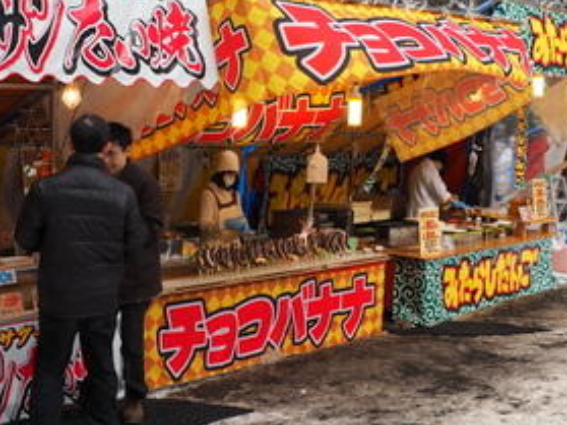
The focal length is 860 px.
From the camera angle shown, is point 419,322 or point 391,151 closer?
point 419,322

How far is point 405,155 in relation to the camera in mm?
10241

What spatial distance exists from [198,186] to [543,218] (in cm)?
471

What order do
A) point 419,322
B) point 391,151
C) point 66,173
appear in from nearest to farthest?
point 66,173, point 419,322, point 391,151

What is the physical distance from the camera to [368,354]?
8.41 meters

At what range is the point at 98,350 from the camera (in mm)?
5500

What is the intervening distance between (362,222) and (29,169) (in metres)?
4.65

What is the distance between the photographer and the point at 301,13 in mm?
7110

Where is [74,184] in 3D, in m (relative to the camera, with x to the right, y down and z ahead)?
(-1.29, -0.18, 5.22)

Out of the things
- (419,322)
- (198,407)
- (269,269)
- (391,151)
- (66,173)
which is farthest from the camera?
(391,151)

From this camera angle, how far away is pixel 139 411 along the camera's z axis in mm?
6197

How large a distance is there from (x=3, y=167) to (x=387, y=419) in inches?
197

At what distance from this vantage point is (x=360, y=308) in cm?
903

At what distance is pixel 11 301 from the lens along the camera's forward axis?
20.3 ft

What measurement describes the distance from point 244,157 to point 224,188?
285 cm

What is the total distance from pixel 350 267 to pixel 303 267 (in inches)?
30.2

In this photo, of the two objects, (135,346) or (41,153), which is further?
(41,153)

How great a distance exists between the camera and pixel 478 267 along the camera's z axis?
1051 cm

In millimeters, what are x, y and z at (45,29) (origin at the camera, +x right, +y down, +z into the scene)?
(-1579, -1213, 5559)

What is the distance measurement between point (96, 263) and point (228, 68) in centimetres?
226

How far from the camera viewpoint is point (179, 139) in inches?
305

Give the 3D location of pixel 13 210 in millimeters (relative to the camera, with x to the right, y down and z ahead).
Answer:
(-2968, -25, 9305)
